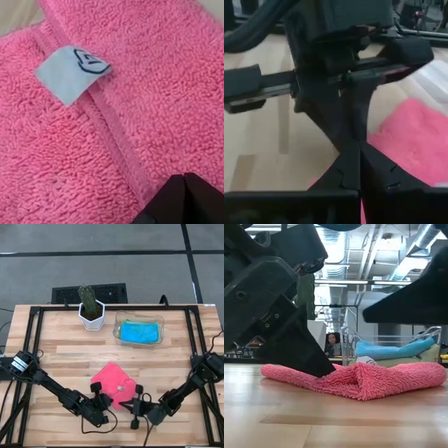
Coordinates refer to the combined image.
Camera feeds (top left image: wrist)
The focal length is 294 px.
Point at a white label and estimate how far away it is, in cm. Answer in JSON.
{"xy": [70, 72], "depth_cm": 14.0}
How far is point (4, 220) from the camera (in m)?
0.121
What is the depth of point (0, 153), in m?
0.138
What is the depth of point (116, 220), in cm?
11.4
